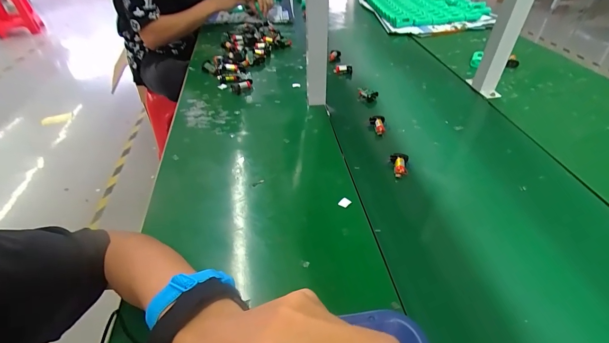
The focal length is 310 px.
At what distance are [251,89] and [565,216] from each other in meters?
0.690

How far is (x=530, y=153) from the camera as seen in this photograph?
0.615m

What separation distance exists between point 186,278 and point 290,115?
514 mm

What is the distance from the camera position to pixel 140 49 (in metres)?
1.096

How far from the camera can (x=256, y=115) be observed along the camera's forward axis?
70.7 cm

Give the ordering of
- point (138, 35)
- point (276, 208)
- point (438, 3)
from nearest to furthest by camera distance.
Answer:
1. point (276, 208)
2. point (138, 35)
3. point (438, 3)

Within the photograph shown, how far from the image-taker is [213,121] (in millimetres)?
676

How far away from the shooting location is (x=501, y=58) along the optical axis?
73.0 cm

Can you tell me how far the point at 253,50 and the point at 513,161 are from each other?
0.712 meters

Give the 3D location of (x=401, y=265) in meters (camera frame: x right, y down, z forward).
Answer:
(0.138, 0.132, 0.439)

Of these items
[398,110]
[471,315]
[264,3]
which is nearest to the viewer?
[471,315]

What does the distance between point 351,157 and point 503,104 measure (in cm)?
43.7

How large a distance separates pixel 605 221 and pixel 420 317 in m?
0.347

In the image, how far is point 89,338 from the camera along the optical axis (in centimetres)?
53.7

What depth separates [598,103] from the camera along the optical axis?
2.425 ft

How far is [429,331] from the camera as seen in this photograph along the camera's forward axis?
0.383m

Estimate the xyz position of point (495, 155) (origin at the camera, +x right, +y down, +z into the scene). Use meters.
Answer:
(0.378, -0.031, 0.614)

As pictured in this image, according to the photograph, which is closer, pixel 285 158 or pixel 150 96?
pixel 285 158

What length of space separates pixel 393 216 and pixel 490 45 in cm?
52.0

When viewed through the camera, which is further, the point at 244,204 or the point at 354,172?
the point at 354,172

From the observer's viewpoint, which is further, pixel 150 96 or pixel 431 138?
pixel 150 96

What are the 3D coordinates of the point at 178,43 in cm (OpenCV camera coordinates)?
(-46.7, -47.4, 114.7)

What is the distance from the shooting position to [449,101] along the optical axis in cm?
74.9
